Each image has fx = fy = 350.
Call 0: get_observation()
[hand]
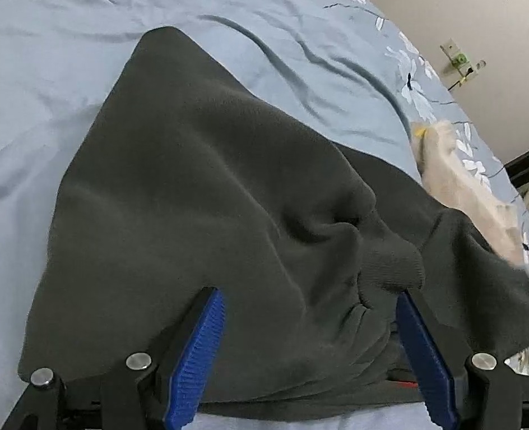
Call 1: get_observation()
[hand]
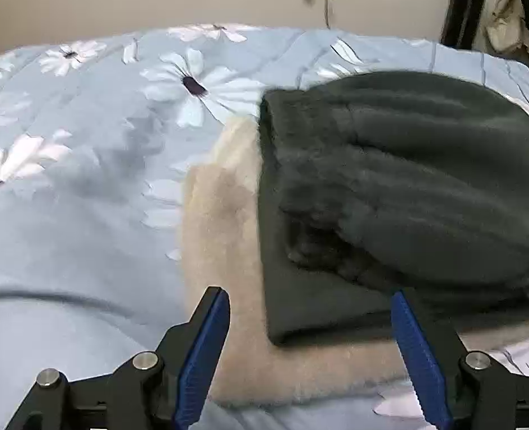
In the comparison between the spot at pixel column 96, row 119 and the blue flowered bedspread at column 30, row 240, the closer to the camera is the blue flowered bedspread at column 30, row 240.
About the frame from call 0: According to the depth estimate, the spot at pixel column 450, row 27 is 146 cm from the camera.
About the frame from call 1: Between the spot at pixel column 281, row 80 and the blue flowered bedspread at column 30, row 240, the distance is 36 cm.
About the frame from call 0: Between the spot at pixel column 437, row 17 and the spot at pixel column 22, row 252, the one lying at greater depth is the spot at pixel column 437, row 17.
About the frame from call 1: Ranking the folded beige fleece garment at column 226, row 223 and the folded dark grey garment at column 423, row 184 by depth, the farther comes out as the folded beige fleece garment.
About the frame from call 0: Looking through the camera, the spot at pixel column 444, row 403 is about 6 cm away.
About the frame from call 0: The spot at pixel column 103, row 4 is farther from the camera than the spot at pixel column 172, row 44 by 12 cm.
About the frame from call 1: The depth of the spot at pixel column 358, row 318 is 16 cm.
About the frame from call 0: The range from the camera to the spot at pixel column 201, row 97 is 15 cm.
